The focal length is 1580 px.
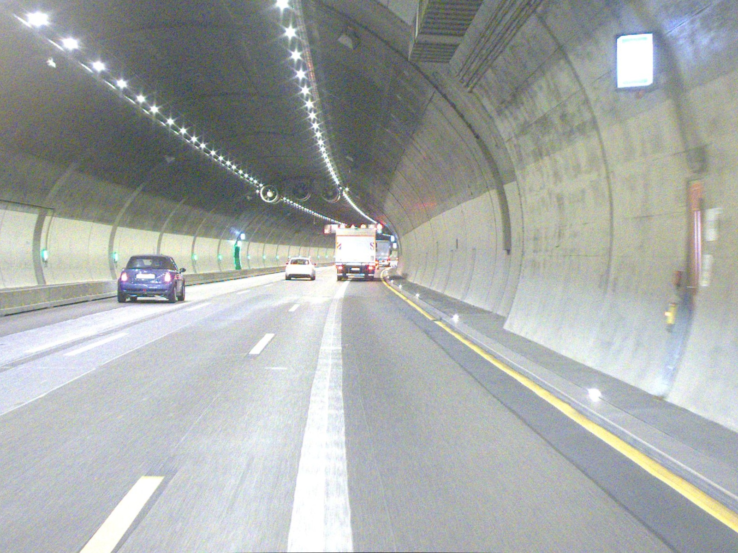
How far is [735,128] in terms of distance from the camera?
14.1 meters

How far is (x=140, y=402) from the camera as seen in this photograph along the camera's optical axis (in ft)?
52.6

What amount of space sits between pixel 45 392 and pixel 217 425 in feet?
11.3

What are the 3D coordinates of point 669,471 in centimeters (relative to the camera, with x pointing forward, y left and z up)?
(1109, -210, -136)

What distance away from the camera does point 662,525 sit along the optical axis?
888cm

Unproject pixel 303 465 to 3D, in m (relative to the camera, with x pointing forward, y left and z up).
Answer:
(11.43, 0.47, -1.36)

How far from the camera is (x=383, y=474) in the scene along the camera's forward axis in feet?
35.8

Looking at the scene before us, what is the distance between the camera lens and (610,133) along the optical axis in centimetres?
2014

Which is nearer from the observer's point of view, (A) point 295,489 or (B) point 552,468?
(A) point 295,489

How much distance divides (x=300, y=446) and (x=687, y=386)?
4.60 metres

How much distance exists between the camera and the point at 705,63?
1447cm

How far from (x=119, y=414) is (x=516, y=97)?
541 inches

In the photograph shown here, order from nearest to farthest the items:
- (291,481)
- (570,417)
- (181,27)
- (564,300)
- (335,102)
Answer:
(291,481)
(570,417)
(564,300)
(181,27)
(335,102)

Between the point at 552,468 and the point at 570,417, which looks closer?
the point at 552,468

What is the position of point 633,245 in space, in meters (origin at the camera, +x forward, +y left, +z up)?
(19.51, -3.27, 0.38)

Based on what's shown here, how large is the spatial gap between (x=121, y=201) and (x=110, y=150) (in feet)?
41.4

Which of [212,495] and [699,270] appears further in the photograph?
[699,270]

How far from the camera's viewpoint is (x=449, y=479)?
10708mm

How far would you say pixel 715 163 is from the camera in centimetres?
1478

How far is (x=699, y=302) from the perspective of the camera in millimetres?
15821

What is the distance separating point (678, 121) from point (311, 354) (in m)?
8.89

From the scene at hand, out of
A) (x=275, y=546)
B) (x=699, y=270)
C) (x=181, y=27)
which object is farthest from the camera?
(x=181, y=27)

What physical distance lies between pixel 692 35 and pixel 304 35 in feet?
96.6
